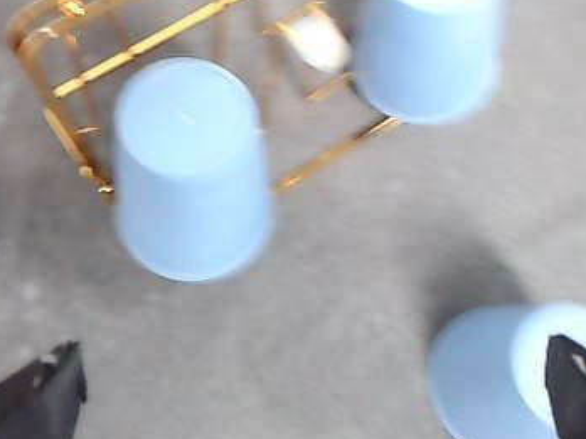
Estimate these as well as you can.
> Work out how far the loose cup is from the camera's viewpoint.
About 312mm
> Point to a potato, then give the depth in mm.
No potato visible
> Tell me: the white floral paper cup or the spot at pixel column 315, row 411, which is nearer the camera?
Not in this picture
